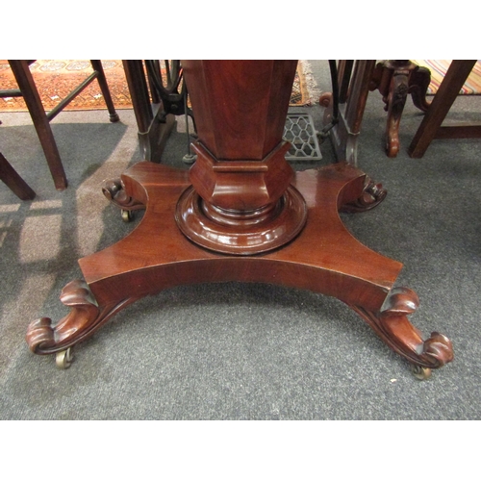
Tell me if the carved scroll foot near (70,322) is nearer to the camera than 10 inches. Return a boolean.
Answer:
false
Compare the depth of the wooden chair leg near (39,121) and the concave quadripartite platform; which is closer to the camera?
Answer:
the concave quadripartite platform
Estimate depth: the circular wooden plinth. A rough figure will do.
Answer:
34 inches
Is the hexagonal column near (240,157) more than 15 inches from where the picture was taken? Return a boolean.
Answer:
true
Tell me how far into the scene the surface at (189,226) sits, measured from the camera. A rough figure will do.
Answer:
35 inches
